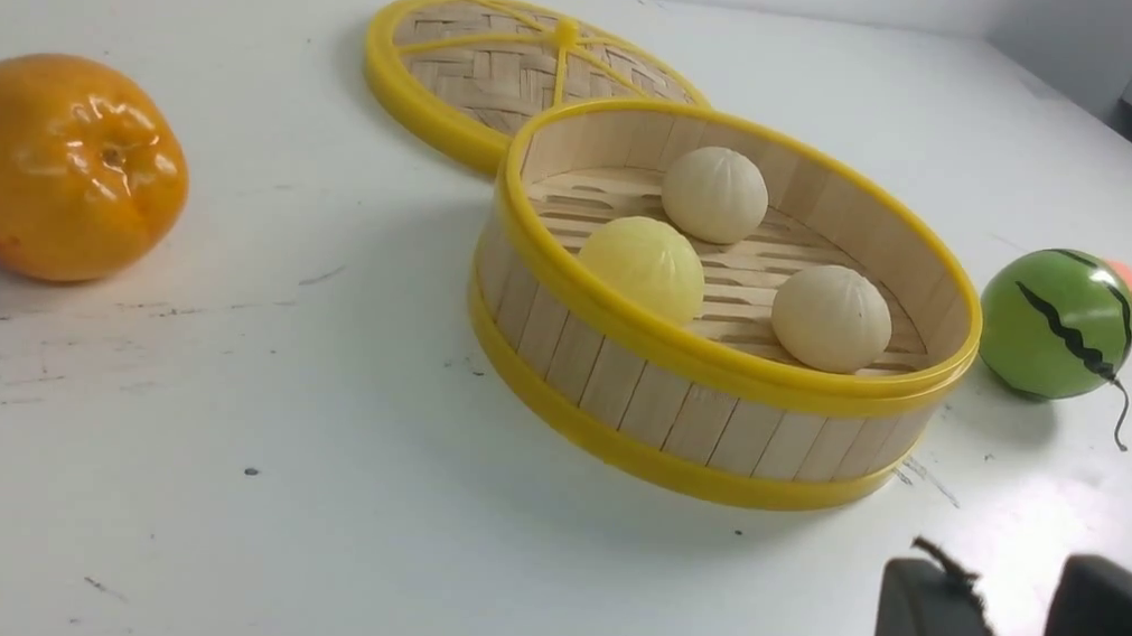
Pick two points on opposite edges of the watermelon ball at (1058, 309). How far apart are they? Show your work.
Actual size ~ 7.3 cm
Edge pixels: (1057, 398), (1060, 250)
Size in the image = sqrt((1060 - 1057)**2 + (398 - 250)**2) = 148 px
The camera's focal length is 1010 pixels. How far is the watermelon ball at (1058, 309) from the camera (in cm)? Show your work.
Depth = focal length * actual size / size in the image = 1010 * 7.3 / 148 = 49.8 cm
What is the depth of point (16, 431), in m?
0.317
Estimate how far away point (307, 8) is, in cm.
62.9
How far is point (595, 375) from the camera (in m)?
0.378
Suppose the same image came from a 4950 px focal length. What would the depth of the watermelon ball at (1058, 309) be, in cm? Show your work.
Depth = focal length * actual size / size in the image = 4950 * 7.3 / 148 = 244.2 cm
